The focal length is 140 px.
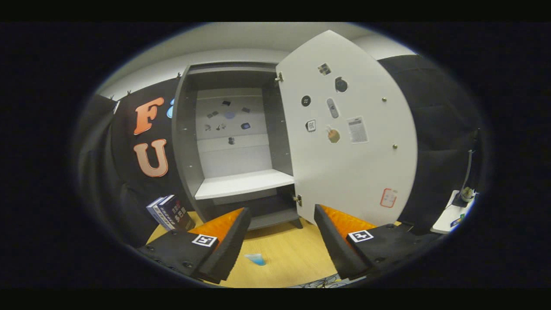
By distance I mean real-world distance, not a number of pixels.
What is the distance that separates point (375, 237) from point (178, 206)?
27.03 inches

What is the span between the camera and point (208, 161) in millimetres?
663

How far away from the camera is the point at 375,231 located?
6.7 centimetres

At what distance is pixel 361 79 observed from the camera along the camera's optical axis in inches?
7.35

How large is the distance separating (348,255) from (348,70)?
314 mm

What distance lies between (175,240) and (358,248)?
4.53 inches

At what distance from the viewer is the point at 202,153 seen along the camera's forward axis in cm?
64.5

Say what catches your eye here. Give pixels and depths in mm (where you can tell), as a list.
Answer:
- open cabinet door (345, 129)
- wooden tabletop (285, 251)
- books (171, 212): 412 mm
- small grey cabinet (189, 142)

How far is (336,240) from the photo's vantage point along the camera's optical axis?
0.074m

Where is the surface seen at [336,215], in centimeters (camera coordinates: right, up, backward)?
(5.7, -6.4, -11.2)

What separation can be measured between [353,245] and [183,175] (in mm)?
429

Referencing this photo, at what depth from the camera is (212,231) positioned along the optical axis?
8.8 centimetres

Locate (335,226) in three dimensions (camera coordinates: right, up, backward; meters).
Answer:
(0.048, -0.065, -0.093)

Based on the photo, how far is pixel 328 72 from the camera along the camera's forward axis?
25.1 centimetres

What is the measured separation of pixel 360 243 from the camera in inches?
2.31
